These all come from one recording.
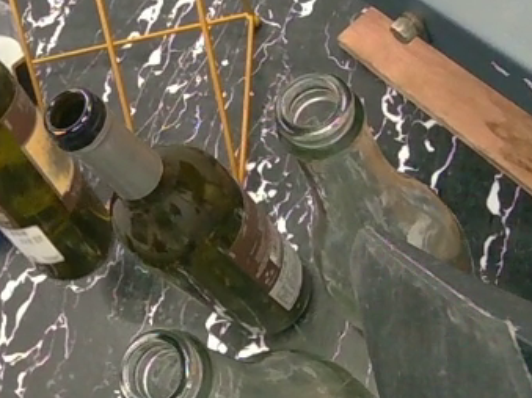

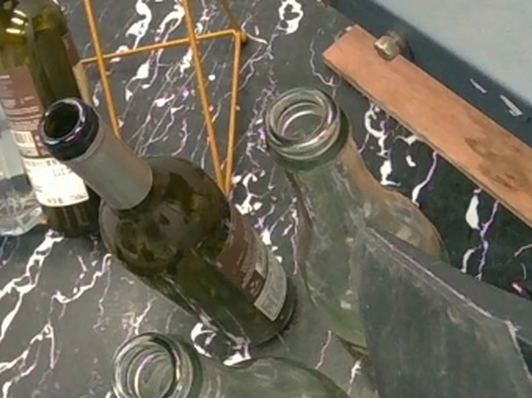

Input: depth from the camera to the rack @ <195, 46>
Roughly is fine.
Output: 620 mm.
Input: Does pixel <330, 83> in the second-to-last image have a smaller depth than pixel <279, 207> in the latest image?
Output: Yes.
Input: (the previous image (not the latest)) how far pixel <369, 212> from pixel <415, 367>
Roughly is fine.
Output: 181 mm.
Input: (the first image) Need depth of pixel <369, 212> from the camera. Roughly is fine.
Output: 299 mm.
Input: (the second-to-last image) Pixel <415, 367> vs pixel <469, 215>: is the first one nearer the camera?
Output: Yes.
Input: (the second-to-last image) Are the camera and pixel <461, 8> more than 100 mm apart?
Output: Yes.
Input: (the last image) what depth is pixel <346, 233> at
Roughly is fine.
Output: 314 mm.
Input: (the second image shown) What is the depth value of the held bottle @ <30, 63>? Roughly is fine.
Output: 517 mm.
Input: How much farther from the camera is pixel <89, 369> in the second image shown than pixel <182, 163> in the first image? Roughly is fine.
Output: 200 mm.
